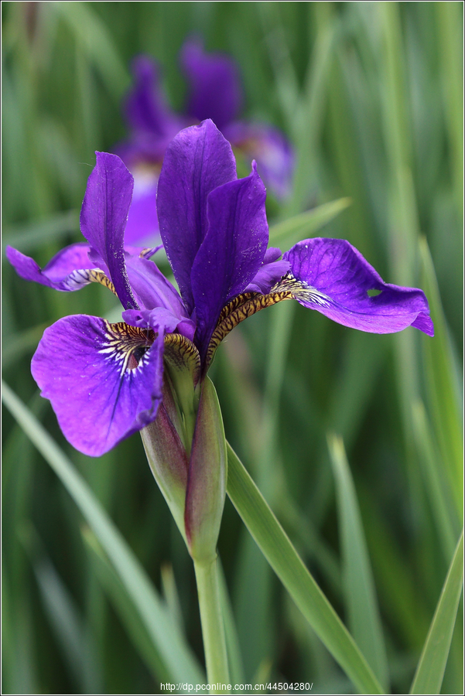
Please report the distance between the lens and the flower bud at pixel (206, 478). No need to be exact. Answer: About 7 inches
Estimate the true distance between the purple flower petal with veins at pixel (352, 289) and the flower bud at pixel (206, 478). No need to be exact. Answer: About 2 inches
